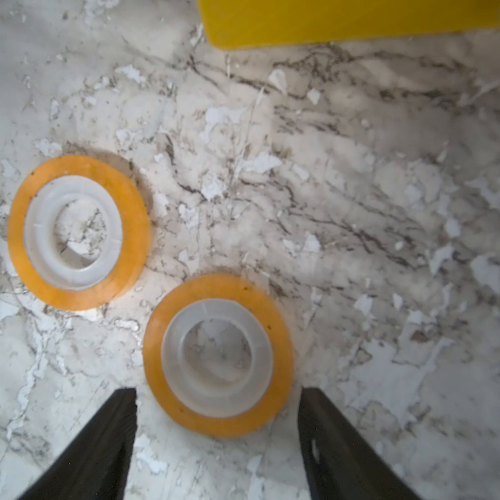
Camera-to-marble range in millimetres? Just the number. 94
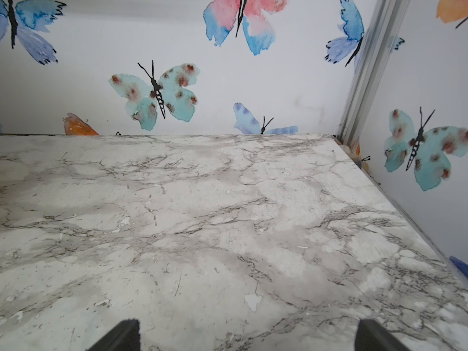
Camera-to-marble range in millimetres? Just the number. 249
